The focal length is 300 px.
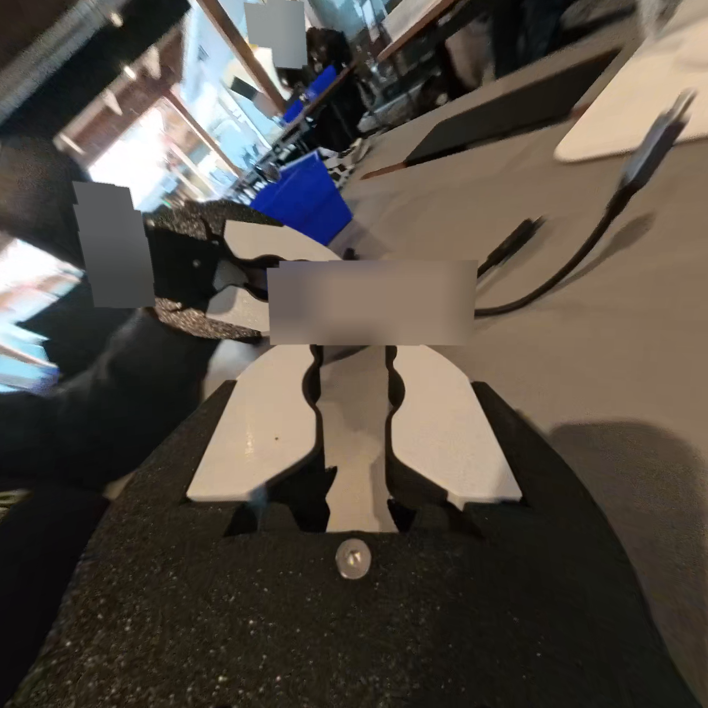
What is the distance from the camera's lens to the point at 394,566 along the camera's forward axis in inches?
1.86

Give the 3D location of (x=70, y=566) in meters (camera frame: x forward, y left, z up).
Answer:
(0.228, 0.217, -0.163)

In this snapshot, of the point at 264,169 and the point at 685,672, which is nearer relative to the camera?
the point at 685,672

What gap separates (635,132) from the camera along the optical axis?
20.7 cm

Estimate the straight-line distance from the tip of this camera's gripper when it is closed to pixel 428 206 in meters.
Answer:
0.27

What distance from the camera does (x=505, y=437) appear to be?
7.4 centimetres

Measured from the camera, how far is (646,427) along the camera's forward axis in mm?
116

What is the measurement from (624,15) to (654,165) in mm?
2740

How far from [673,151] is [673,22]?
177mm

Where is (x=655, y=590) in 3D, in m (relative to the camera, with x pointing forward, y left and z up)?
(0.092, -0.093, -0.073)

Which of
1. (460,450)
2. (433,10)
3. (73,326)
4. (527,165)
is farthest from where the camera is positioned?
(433,10)

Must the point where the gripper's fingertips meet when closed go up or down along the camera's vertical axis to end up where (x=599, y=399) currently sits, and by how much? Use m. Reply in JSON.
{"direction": "down", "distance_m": 0.030}

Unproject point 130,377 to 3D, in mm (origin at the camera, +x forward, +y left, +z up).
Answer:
(297, 224, -24)

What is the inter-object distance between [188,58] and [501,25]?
5511 millimetres

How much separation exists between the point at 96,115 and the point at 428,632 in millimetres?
6785

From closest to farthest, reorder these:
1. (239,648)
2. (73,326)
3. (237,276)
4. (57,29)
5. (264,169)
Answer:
(239,648) → (237,276) → (73,326) → (57,29) → (264,169)

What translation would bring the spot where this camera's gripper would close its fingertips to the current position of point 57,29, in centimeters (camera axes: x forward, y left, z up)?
(282.4, 296.3, 323.3)

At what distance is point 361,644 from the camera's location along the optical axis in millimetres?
40

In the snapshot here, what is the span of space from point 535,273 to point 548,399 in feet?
0.30

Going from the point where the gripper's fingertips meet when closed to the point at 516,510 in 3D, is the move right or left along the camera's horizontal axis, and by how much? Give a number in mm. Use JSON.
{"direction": "right", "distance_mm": 33}

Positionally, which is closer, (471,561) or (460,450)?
(471,561)

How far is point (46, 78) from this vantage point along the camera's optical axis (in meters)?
3.31

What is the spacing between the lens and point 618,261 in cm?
16.3

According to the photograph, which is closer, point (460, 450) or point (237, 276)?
point (460, 450)

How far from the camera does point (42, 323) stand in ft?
3.54

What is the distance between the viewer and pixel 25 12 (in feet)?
9.37

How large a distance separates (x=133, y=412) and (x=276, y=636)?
1.166 ft
